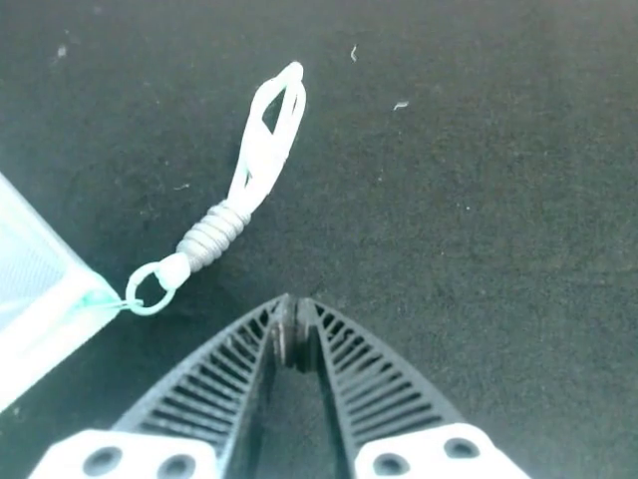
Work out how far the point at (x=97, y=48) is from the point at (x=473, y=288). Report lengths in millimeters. 277 mm
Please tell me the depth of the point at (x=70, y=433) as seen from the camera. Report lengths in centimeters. 17.7 cm
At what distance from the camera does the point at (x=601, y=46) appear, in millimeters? 287 mm
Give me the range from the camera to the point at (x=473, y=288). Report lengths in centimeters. 20.4 cm
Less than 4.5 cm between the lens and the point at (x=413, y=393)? no
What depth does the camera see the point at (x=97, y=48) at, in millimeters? 299 mm
